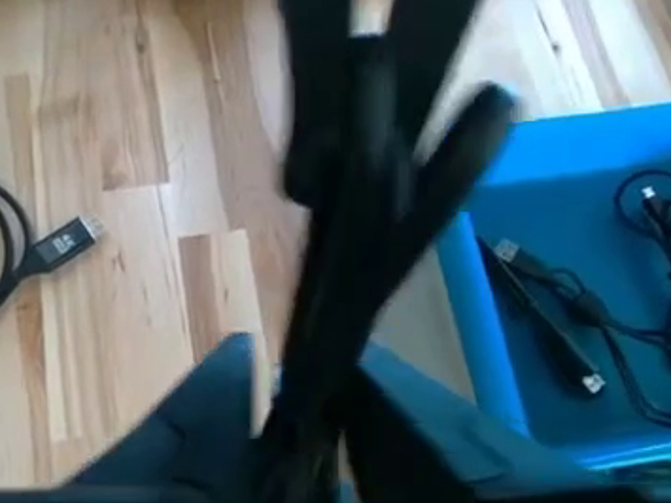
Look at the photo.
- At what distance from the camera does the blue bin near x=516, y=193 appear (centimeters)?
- 43.4 cm
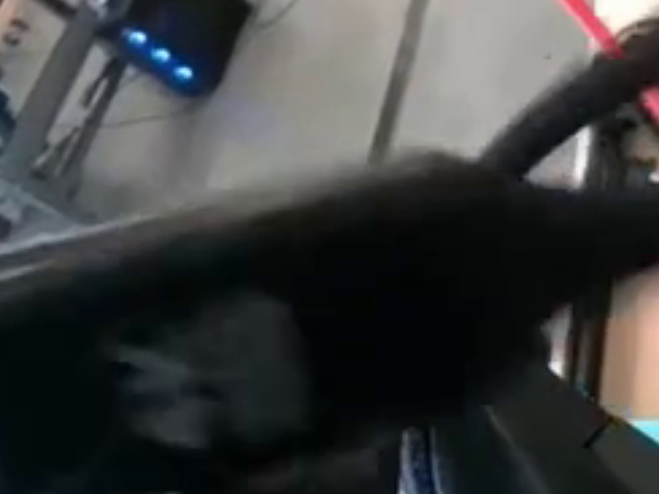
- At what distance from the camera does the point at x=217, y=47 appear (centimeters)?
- 378.4 cm
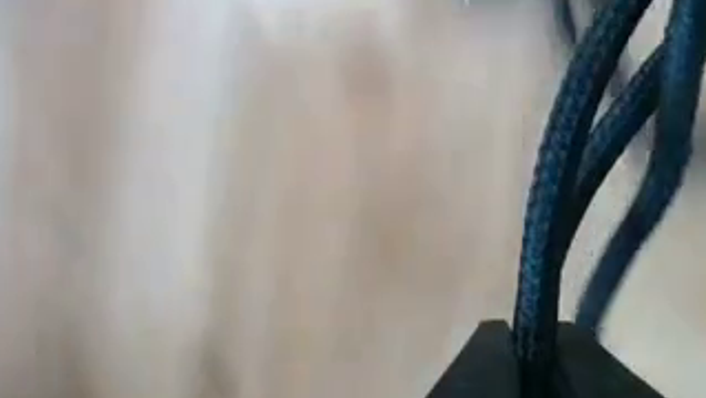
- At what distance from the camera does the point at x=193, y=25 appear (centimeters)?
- 22.6 cm
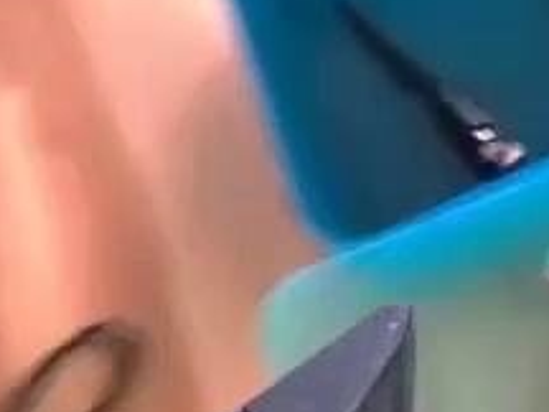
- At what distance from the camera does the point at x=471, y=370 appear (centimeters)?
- 30.8 cm
